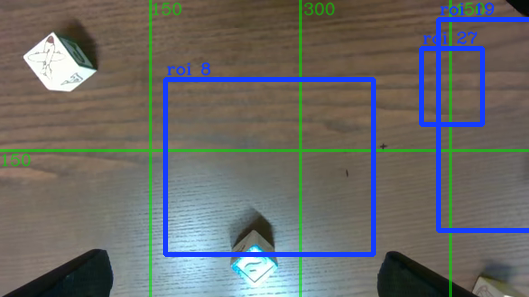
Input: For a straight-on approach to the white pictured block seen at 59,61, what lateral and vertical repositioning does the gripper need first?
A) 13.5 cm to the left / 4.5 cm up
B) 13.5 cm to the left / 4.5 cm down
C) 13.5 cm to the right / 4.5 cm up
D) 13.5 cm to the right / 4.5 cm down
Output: A
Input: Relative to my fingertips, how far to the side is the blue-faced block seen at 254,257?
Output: 1.0 cm to the right
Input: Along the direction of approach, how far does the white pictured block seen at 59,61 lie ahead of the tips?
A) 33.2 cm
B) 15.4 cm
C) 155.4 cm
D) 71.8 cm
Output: B
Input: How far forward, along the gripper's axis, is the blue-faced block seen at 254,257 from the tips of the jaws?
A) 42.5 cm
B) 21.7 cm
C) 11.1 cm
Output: C
